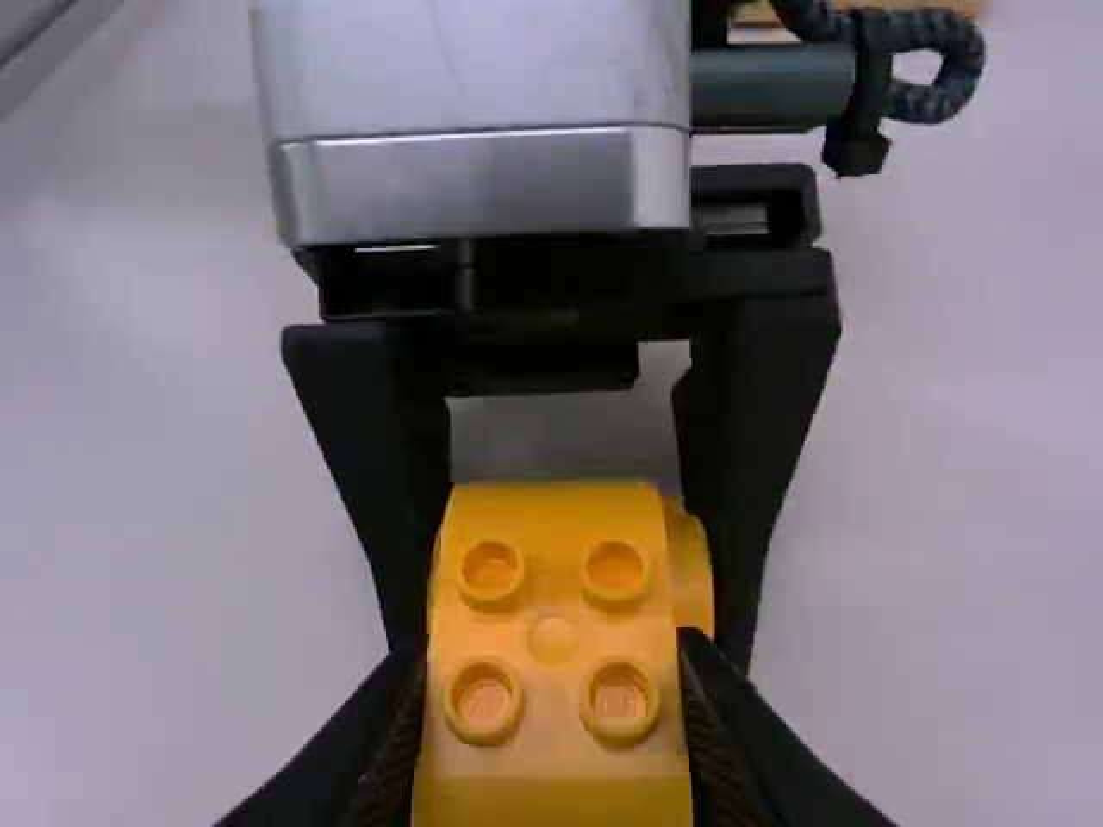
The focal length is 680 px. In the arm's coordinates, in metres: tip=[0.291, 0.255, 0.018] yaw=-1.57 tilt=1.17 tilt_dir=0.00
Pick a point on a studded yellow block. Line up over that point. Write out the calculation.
Studded yellow block: at (564, 586)
Where the gripper would land: (558, 669)
Offset right in the picture ~ 0.001 m
Offset up in the picture ~ 0.008 m
Picture right, in the arm's axes = (cos(yaw), sin(yaw)) = (cos(-1.57), sin(-1.57)) = (0.001, -1.000)
Picture up, in the arm's axes = (-sin(yaw), cos(yaw)) = (1.000, 0.001)
Move = offset right * picture right + offset up * picture up = 0.001 * (0.001, -1.000) + 0.008 * (1.000, 0.001) = (0.008, -0.001) m
Target = tip + move = (0.291, 0.255) + (0.008, -0.001) = (0.299, 0.254) m
Length of the move = sqrt(0.008**2 + (-0.001)**2) = 0.008 m
Lined up to begin with (within 0.02 m)? 0.008 < 0.02, so yes
